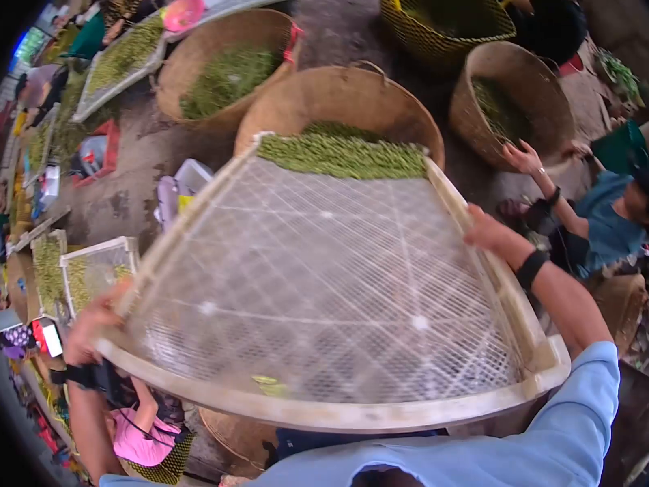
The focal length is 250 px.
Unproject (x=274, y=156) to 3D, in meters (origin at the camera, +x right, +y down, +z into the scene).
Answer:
(-0.153, -0.261, 0.711)

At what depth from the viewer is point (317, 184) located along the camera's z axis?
612mm

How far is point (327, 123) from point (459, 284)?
85.2cm

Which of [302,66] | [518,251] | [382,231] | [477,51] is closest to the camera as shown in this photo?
[518,251]

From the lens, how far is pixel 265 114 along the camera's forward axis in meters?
0.73

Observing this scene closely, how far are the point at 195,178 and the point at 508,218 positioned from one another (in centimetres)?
145.4

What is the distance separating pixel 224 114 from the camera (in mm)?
659

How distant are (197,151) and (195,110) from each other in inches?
13.03

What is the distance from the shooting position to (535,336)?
7.67 inches

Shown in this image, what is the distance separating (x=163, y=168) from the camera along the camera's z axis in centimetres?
106.1

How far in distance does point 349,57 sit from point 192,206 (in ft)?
3.33

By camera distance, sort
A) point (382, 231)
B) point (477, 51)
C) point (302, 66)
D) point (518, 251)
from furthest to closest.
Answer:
point (302, 66) > point (477, 51) > point (382, 231) > point (518, 251)

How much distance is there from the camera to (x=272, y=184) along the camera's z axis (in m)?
0.60

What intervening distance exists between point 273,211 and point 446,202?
0.38 m

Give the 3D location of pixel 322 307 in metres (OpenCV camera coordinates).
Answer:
(-0.003, 0.084, 0.322)

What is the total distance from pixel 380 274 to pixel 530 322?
227 millimetres

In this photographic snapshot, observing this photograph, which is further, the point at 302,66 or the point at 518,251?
the point at 302,66

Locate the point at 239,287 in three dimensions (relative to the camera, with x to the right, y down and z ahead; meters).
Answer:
(-0.127, 0.065, 0.353)

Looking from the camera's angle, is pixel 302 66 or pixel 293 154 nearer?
pixel 293 154

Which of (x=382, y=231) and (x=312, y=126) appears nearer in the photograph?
(x=382, y=231)

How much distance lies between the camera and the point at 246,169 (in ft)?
2.20

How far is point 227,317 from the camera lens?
30.8cm

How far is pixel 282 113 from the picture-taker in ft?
2.63
